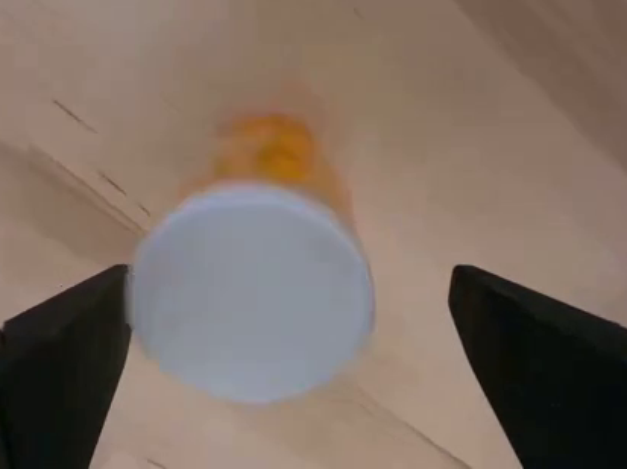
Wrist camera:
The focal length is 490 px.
| side offset the white cap | Left 1 centimetre. |
| the white cap z distance from camera | 9 centimetres. |
